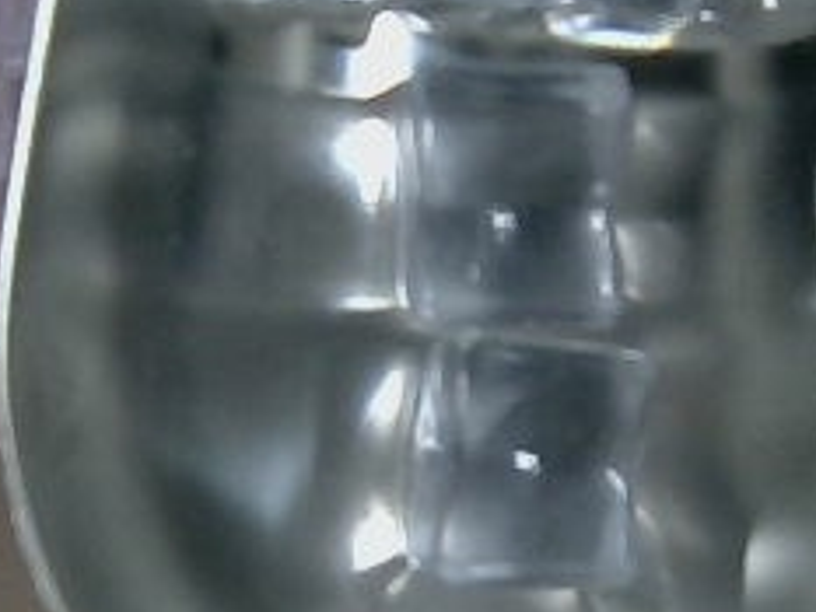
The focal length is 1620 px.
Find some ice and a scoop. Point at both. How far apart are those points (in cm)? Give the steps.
Ice: pixel (530, 424), depth ≈ 13.8 cm
Scoop: pixel (607, 312), depth ≈ 13.9 cm
Gap in the image plane ≈ 1.2 cm
Depth gap = 13.9 - 13.8 = 0.1 cm
Total distance = √(gap in the image plane² + depth gap²) = √(1.2² + 0.1²) = 1.2 cm
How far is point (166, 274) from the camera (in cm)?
14.3
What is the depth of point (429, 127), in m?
0.14
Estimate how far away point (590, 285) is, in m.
0.14
